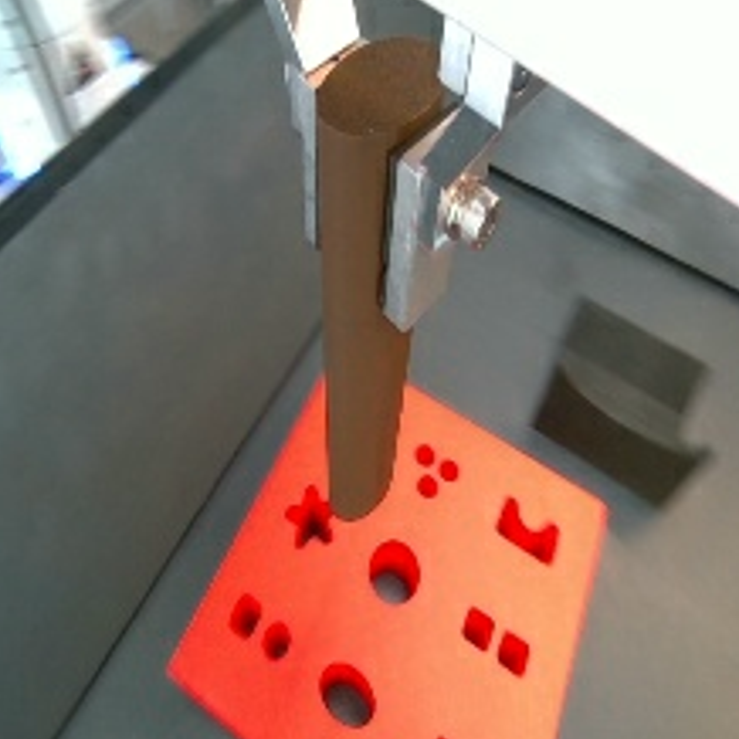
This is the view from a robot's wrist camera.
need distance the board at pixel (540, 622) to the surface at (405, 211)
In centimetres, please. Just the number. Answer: 31
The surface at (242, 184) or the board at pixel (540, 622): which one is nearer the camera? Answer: board at pixel (540, 622)
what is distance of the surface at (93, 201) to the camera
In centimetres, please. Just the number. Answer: 38
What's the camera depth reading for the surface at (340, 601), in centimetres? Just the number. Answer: 36
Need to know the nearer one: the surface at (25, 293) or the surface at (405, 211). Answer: surface at (405, 211)
